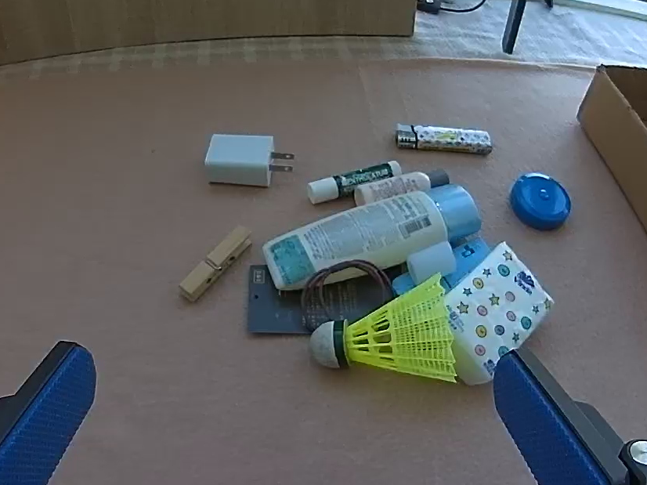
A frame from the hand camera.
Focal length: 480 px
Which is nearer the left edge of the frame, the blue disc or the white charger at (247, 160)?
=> the white charger
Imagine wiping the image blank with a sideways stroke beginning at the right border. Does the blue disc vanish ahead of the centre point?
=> yes
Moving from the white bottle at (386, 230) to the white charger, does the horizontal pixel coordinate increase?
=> no
